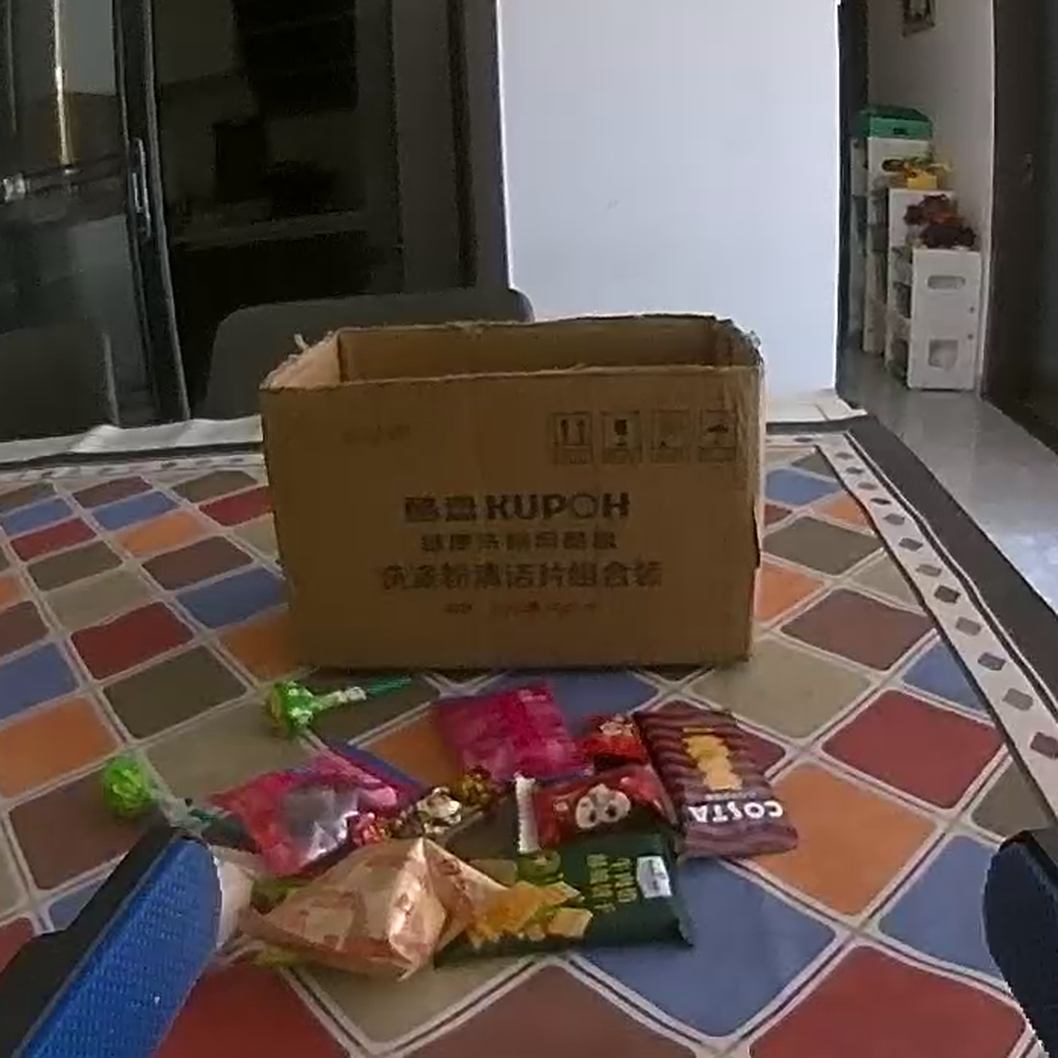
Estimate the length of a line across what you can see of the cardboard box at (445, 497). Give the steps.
True size ~ 22.6 cm
Opposite edges: (274, 503), (759, 487)
Apparent size = sqrt((759 - 274)**2 + (503 - 487)**2) = 485 px
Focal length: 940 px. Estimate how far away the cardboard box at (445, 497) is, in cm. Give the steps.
Depth = focal length * true size / apparent size = 940 * 22.6 / 485 = 43.8 cm
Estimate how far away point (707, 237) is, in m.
1.606
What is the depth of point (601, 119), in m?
1.514
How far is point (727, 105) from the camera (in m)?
1.507
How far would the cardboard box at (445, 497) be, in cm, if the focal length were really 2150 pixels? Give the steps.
Depth = focal length * true size / apparent size = 2150 * 22.6 / 485 = 100.2 cm
